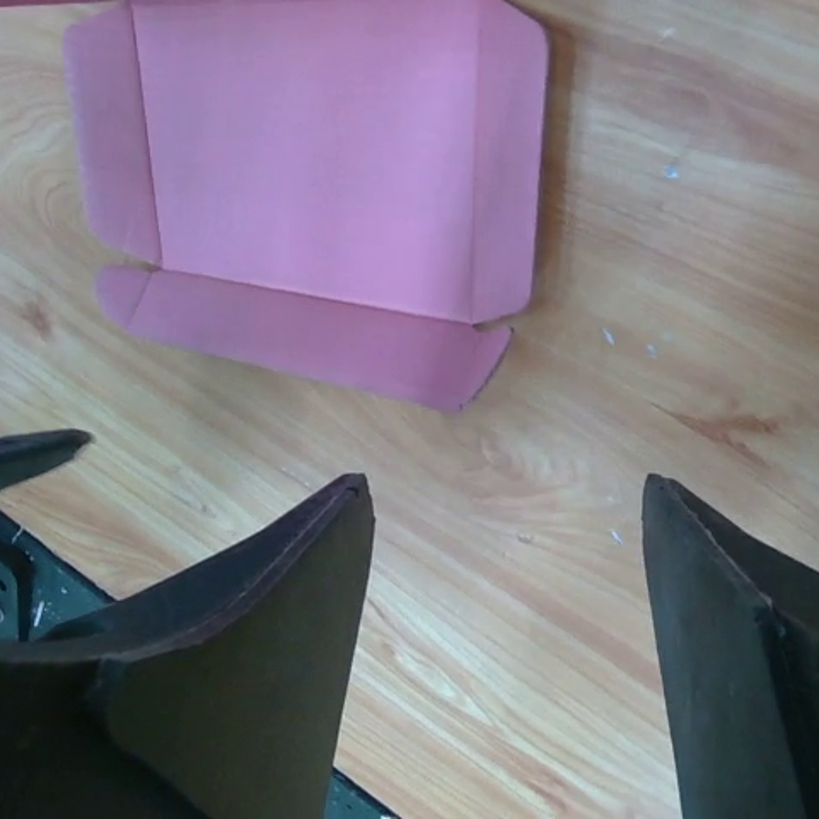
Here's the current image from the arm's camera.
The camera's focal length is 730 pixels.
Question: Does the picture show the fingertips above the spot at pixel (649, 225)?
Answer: No.

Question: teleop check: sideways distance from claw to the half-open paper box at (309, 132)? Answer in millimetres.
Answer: From here, 48 mm to the left.

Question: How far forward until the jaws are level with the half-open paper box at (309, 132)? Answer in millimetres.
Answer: About 101 mm along the axis.

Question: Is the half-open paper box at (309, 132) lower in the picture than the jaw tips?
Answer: No.

